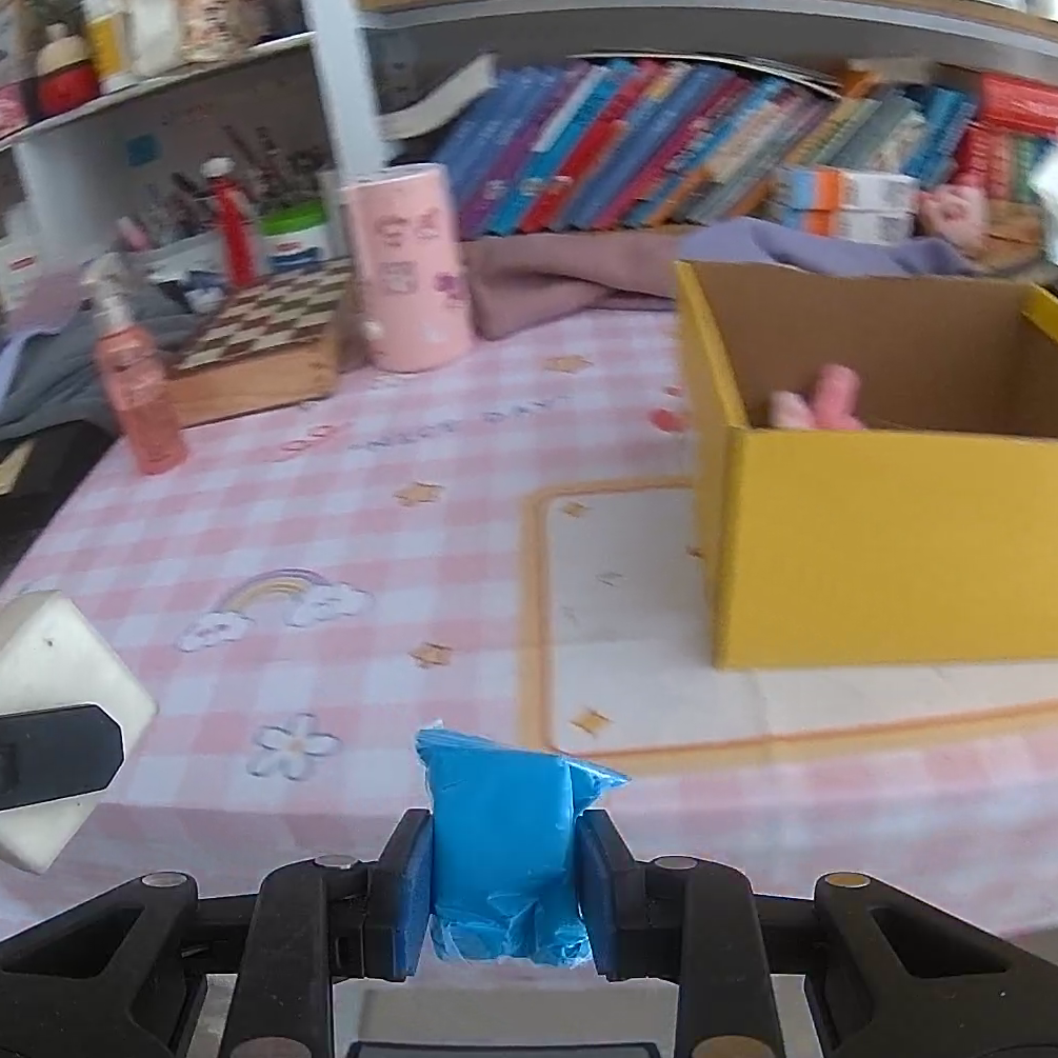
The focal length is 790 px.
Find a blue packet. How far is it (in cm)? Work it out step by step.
Pixel: (501, 847)
Endpoints: (483, 960), (523, 748)
Apparent span = √((523 - 483)² + (960 - 748)²) = 216 px
Actual span ≈ 3.8 cm
Depth = focal length × actual span / apparent span = 790 × 3.8 / 216 = 13.9 cm
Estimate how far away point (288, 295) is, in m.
0.678
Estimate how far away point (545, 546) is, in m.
0.413
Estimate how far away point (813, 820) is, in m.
0.283
